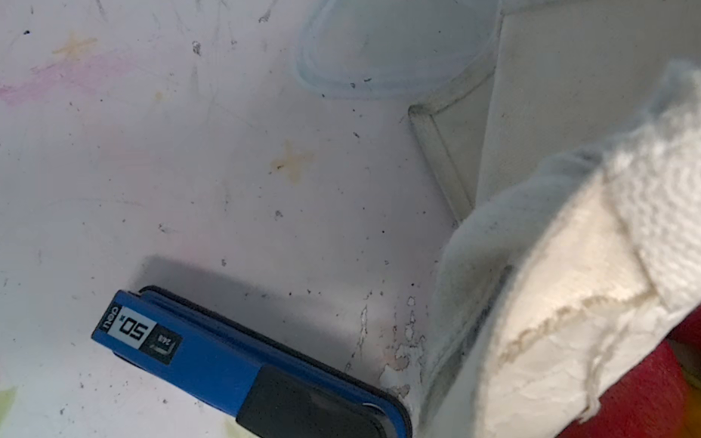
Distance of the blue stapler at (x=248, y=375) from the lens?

229 mm

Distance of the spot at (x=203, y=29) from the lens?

329 mm

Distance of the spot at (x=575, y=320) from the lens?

76 mm

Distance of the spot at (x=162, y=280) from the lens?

294 mm

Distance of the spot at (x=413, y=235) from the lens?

278 mm

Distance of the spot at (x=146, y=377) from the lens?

284 mm

